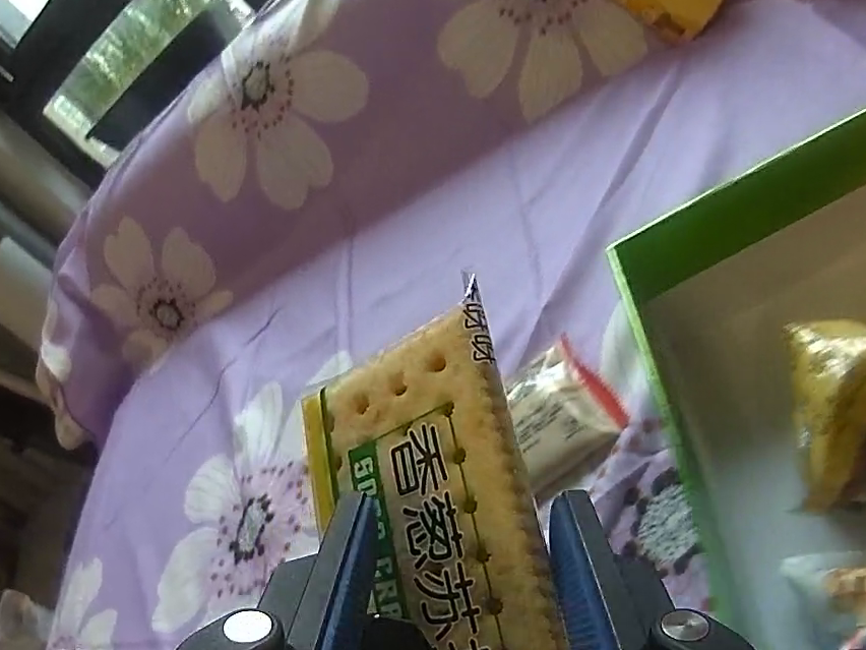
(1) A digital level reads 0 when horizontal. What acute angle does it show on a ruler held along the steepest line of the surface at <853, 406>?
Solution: 50 degrees
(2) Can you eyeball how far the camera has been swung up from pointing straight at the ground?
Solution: 56 degrees
